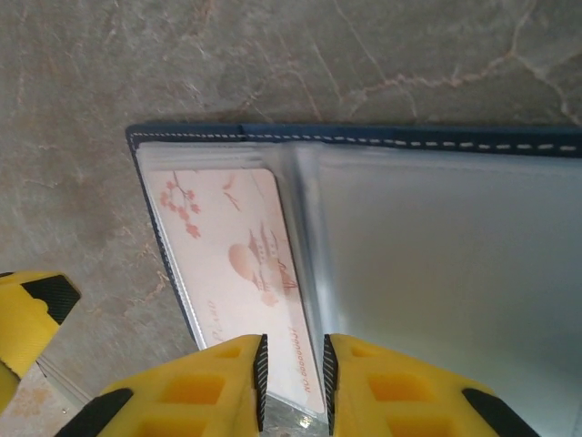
fingertips to the pale pink card at (x=221, y=216) (cm): 4
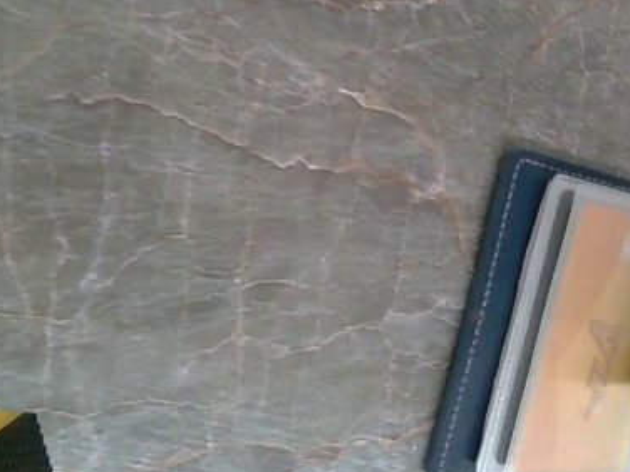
fingertips to the dark navy cover at (x=526, y=173) (cm): 12
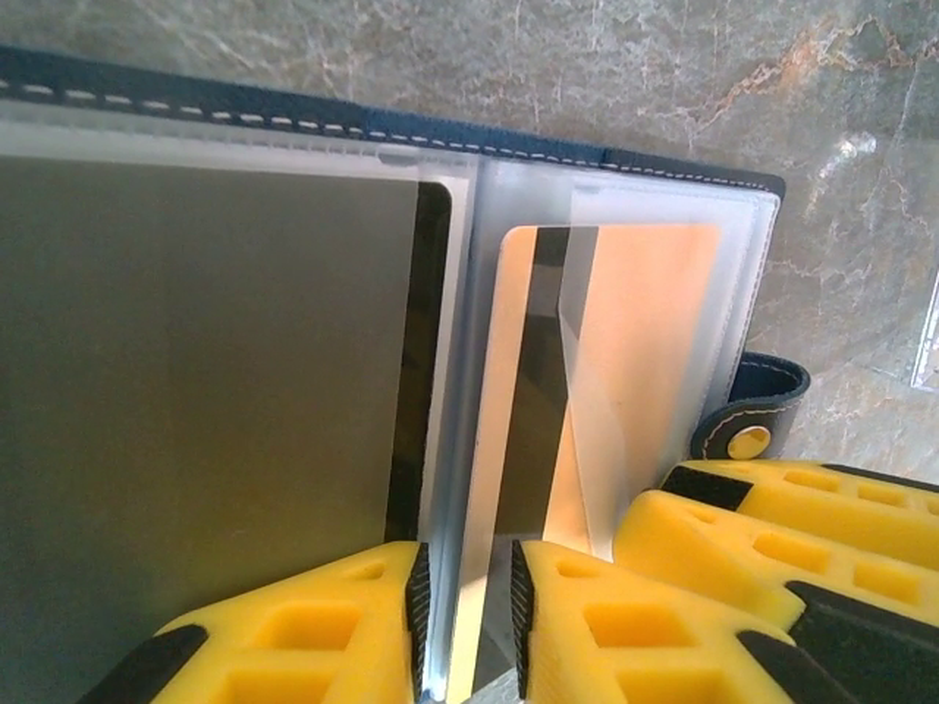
fingertips to the card holder at (x=250, y=289) (cm): 6
